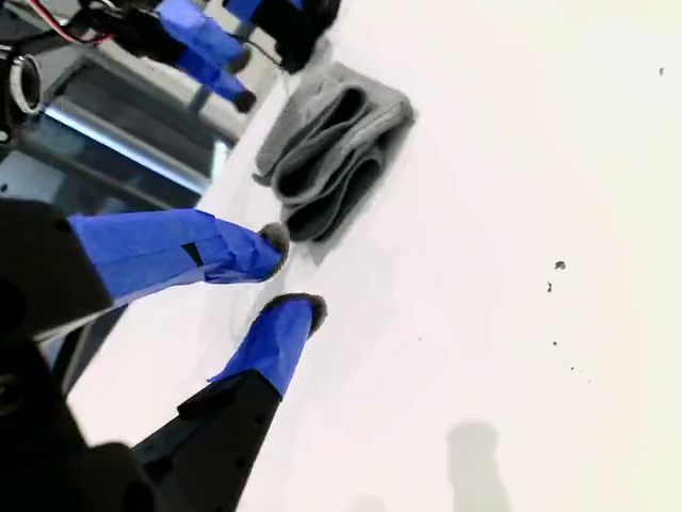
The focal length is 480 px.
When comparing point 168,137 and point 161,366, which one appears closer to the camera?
point 161,366

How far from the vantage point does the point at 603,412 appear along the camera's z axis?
0.467ft

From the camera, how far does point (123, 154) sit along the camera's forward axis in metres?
2.11

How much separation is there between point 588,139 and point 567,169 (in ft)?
0.05

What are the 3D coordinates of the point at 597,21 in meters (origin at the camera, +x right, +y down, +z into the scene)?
(0.113, -0.105, 0.217)

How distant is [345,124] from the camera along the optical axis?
30.7 cm

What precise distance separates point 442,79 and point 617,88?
130 mm

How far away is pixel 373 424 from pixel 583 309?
10.0 cm

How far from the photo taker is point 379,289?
25.2 centimetres

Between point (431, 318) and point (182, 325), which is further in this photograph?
point (182, 325)

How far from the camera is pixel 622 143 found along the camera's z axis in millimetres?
178

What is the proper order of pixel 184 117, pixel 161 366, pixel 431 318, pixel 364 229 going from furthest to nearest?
pixel 184 117, pixel 161 366, pixel 364 229, pixel 431 318

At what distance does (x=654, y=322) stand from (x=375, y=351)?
121mm

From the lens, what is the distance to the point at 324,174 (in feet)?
1.01

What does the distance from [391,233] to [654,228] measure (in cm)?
13.5

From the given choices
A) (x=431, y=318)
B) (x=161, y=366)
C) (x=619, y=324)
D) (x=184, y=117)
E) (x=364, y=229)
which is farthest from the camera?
(x=184, y=117)

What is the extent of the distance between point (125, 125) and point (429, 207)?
83.91 inches

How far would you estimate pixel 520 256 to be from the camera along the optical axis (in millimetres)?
191

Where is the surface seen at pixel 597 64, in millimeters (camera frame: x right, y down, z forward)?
(107, -81, 206)

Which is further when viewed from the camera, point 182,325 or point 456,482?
point 182,325

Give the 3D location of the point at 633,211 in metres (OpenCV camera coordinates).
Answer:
(0.098, -0.015, 0.164)

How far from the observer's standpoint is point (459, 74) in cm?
29.1

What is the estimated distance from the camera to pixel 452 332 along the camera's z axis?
0.20m
